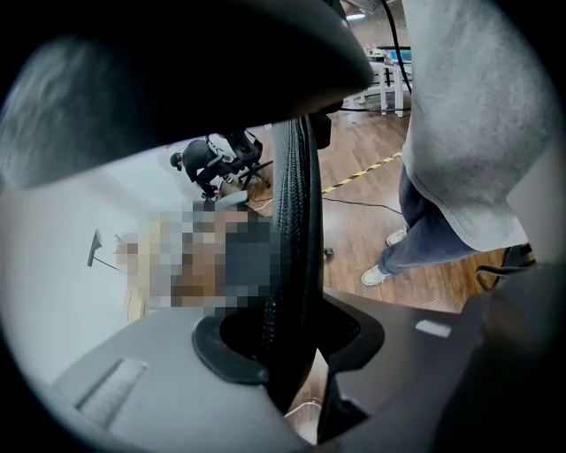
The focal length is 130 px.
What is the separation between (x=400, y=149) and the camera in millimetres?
1045

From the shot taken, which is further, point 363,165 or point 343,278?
point 363,165

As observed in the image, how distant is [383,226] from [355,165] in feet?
2.22

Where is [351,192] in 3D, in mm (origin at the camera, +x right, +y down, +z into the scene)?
(580, -263, 1073)

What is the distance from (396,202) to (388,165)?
42.6cm

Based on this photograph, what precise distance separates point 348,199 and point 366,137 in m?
0.97

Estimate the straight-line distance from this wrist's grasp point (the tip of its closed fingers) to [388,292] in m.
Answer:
0.93

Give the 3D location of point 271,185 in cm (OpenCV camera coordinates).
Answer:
(-16.1, -44.9, 156.2)

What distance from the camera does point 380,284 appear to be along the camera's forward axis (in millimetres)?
699

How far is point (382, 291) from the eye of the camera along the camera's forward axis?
0.68m

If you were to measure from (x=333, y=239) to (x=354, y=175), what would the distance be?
0.66 meters

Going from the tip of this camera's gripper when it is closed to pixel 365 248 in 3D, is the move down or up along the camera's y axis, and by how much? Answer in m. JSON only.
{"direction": "down", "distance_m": 0.124}

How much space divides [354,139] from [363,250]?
135.3 cm

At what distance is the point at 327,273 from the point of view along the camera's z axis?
869 mm

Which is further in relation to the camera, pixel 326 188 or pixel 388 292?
pixel 326 188

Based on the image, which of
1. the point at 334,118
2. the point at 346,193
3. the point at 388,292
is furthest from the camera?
the point at 334,118

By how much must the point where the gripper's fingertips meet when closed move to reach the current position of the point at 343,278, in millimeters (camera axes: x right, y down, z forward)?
(387, 318, 704)

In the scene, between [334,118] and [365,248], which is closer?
[365,248]

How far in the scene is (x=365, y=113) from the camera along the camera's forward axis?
1.54 metres

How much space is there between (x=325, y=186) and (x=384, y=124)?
53.24 inches

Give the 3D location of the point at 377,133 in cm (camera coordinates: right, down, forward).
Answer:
(114.2, -110.7, 126.8)

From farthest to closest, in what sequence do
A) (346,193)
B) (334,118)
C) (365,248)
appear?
1. (334,118)
2. (346,193)
3. (365,248)

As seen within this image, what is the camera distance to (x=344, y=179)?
1.16 metres

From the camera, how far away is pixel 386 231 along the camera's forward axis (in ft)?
2.70

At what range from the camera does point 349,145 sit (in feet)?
4.39

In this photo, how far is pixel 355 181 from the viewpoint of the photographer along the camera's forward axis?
3.614 feet
